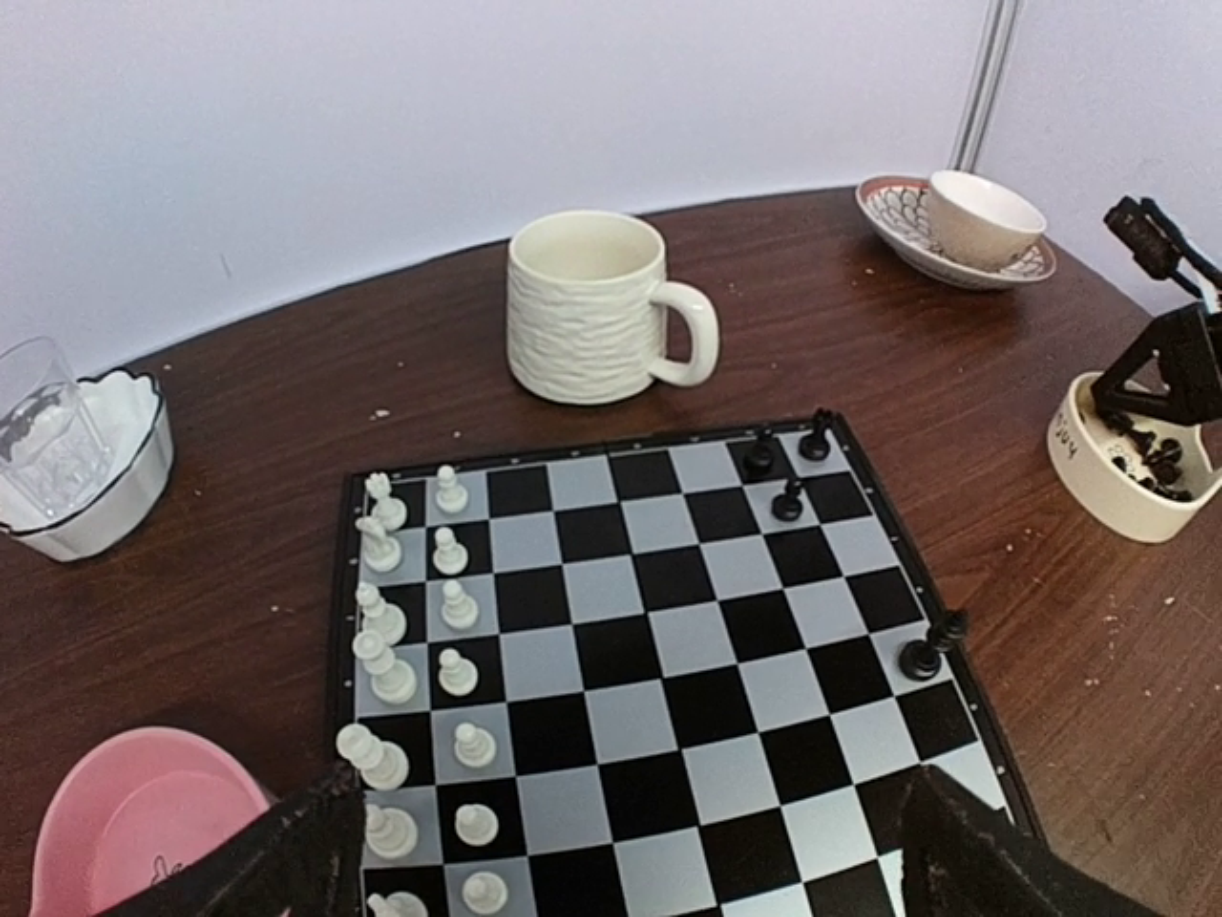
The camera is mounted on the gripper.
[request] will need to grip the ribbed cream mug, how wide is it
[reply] 12.0 centimetres
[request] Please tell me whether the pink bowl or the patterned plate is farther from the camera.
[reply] the patterned plate
